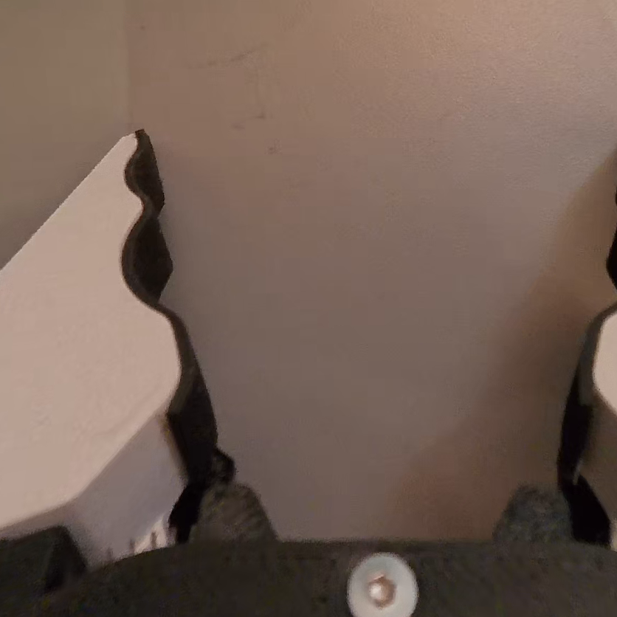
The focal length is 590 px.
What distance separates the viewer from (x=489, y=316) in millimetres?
140

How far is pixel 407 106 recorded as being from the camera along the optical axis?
0.14 meters

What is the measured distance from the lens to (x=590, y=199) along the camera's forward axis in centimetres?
13.5

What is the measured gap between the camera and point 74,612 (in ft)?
0.19

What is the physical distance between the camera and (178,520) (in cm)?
15.0

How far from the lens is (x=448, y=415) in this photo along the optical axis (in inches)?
5.61

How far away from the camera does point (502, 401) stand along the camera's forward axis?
0.460ft

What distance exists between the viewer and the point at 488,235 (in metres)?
0.14

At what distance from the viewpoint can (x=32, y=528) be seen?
68mm
